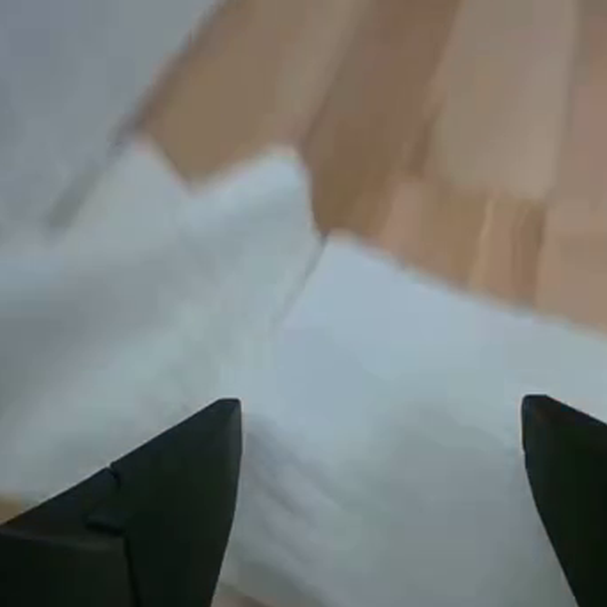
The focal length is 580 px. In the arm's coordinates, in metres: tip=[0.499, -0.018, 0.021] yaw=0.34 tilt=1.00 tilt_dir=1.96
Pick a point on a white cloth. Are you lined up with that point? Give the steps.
White cloth: at (352, 409)
Where the gripper would land if it went straight down: (391, 473)
Gap right in the picture ≈ -0.009 m
Gap up in the picture ≈ 0.016 m
Picture right, in the arm's axes = (cos(yaw), sin(yaw)) = (cos(0.34), sin(0.34)) = (0.943, 0.333)
Picture up, in the arm's axes = (-sin(yaw), cos(yaw)) = (-0.333, 0.943)
Move = gap right × picture right + gap up × picture up = -0.009 × (0.943, 0.333) + 0.016 × (-0.333, 0.943) = (-0.014, 0.012) m
Target = tip + move = (0.499, -0.018) + (-0.014, 0.012) = (0.485, -0.006) m
Distance to move = √((-0.014)² + 0.012²) = 0.018 m
Lined up (within 0.02 m)? 0.018 < 0.02, so yes
